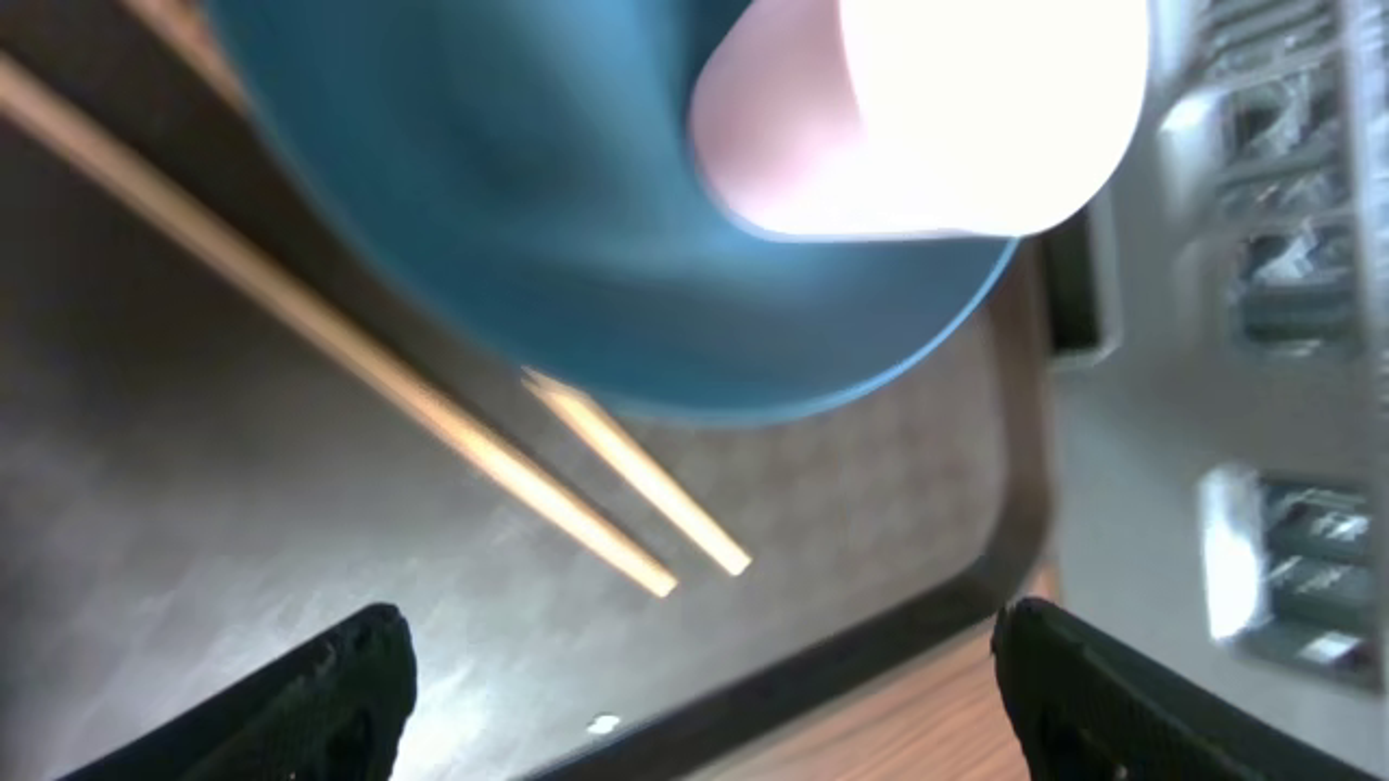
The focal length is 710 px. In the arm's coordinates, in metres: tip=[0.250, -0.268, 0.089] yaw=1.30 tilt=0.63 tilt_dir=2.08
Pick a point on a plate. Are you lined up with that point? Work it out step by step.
Plate: pixel (587, 259)
Going straight down, the gripper lands at: (526, 514)
Offset right in the image ≈ 0.015 m
Offset up in the image ≈ 0.064 m
Image right, in the arm's axes = (cos(yaw), sin(yaw)) = (cos(1.30), sin(1.30)) = (0.267, 0.964)
Image up, in the arm's axes = (-sin(yaw), cos(yaw)) = (-0.964, 0.267)
Move = offset right × image right + offset up × image up = 0.015 × (0.267, 0.964) + 0.064 × (-0.964, 0.267) = (-0.058, 0.032) m
New position = tip + move = (0.250, -0.268) + (-0.058, 0.032) = (0.192, -0.236) m
Length of the move = √((-0.058)² + 0.032²) = 0.066 m
Lined up (within 0.02 m)? 0.066 ≥ 0.02, so no
